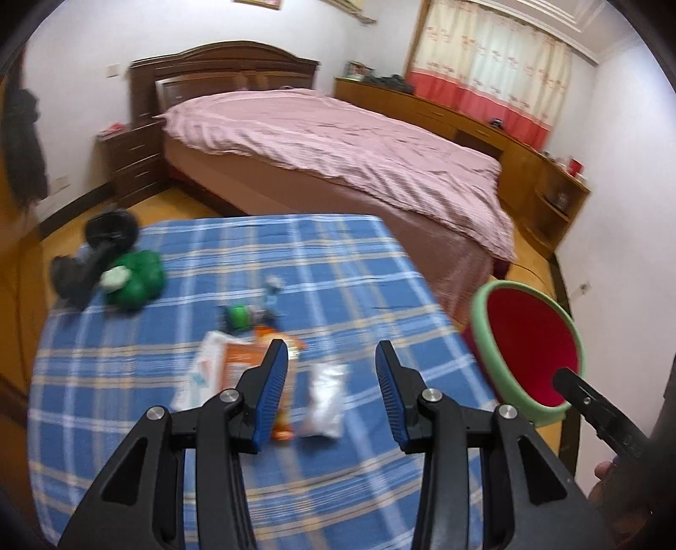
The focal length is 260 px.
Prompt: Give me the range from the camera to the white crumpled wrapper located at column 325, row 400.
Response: Approx. 19.7cm

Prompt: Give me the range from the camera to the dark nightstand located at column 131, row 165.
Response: Approx. 112.1cm

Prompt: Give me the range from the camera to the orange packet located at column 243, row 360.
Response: Approx. 16.6cm

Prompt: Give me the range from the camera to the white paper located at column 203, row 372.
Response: Approx. 20.0cm

